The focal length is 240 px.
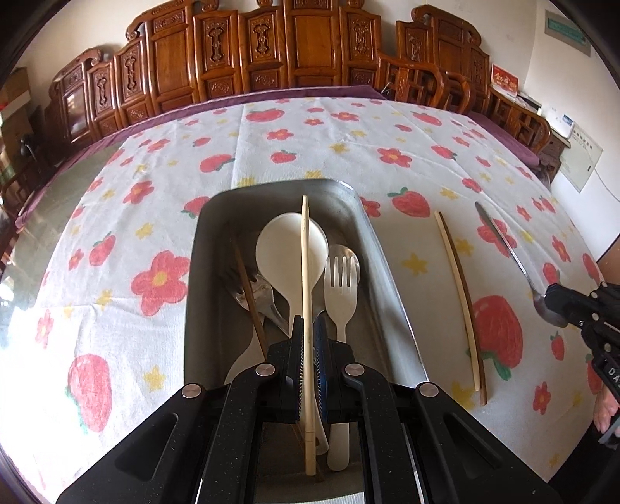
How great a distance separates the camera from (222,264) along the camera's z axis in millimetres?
192

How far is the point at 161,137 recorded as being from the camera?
1.276 ft

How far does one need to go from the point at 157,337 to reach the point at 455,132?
0.650 meters

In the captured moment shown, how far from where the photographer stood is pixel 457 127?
444 mm

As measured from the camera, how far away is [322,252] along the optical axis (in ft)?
0.570

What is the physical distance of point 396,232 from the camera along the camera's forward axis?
22.7cm

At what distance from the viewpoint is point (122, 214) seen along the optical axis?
249 millimetres

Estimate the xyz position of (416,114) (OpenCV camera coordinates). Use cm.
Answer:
(26.4, -37.1, 46.2)

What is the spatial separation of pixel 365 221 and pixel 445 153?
318mm

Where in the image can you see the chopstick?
[306,294]

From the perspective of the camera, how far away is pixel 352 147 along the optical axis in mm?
326

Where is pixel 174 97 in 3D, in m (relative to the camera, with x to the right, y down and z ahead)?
(-0.675, -0.833, 0.829)

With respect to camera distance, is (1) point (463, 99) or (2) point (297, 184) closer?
(2) point (297, 184)

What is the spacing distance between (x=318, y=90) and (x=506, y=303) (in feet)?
3.526

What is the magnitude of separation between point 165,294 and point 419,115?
0.624 m

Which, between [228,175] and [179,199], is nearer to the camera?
[179,199]

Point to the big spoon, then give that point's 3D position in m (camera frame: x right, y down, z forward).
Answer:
[288,248], at (-0.016, -0.012, 0.180)

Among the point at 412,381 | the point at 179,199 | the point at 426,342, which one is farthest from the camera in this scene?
the point at 179,199

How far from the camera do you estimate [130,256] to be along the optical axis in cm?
20.9
